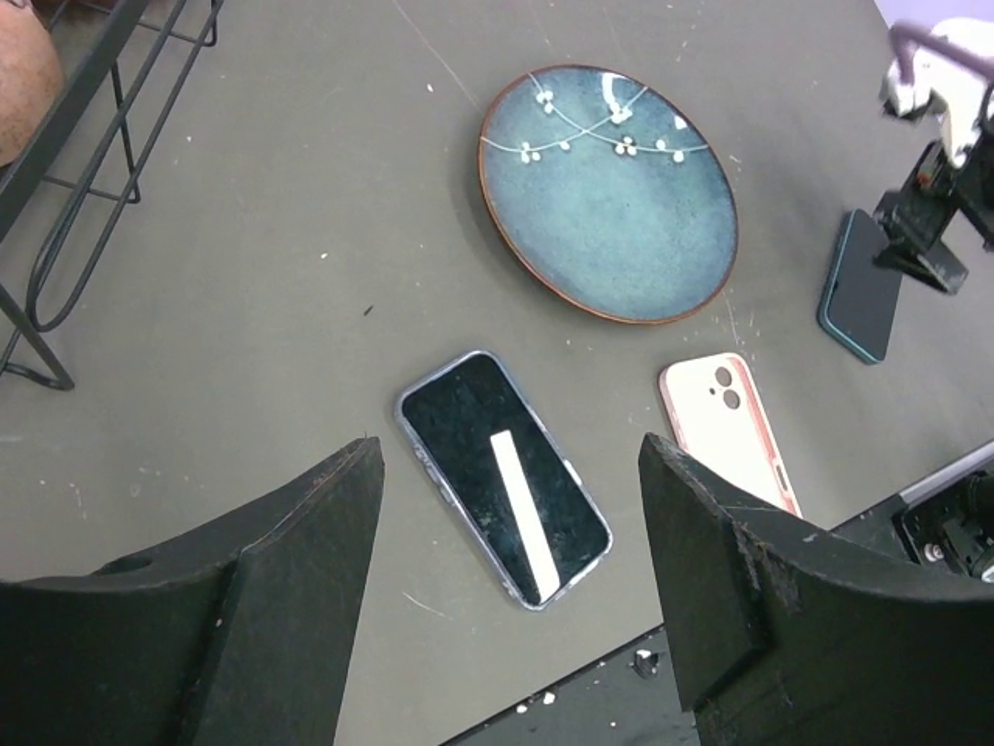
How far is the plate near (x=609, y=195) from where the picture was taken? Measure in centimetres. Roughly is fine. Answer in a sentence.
The camera is 45 centimetres from the plate.
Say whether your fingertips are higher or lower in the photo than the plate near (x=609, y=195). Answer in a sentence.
In the photo, the fingertips appear lower than the plate near (x=609, y=195).
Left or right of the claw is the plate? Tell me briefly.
Going by the photo, right.
